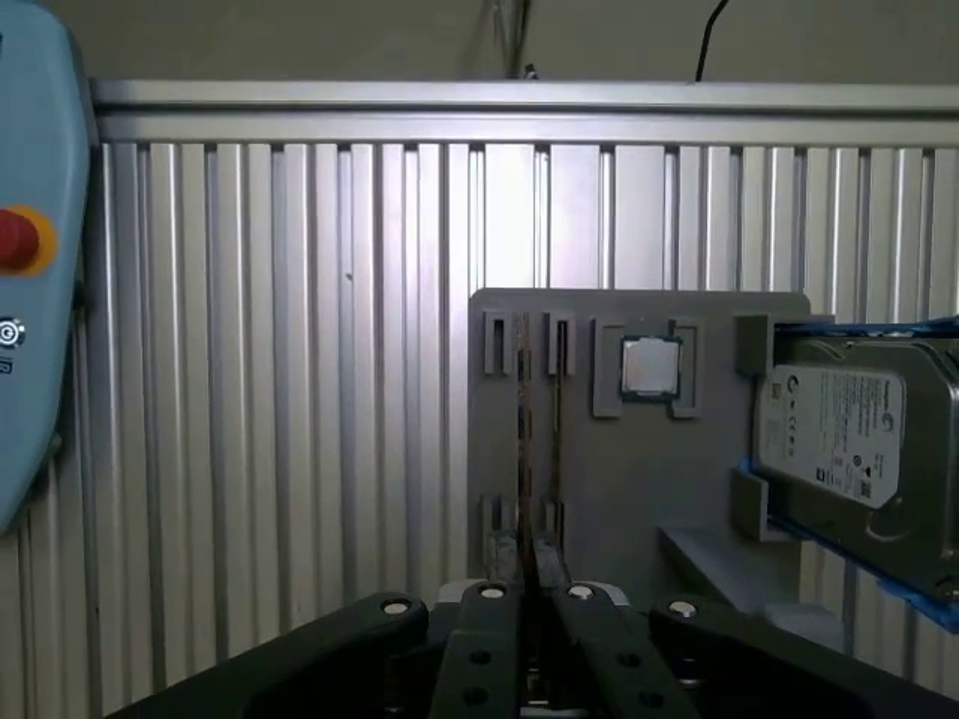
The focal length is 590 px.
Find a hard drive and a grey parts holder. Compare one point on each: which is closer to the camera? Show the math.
Hard drive: at (857, 412), depth: about 26.2 cm
Grey parts holder: at (637, 468), depth: about 35.6 cm
Compare the depths: 26.2 < 35.6
Closer: hard drive
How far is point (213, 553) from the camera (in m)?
0.361
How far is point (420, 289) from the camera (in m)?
0.355
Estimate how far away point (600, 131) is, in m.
0.352
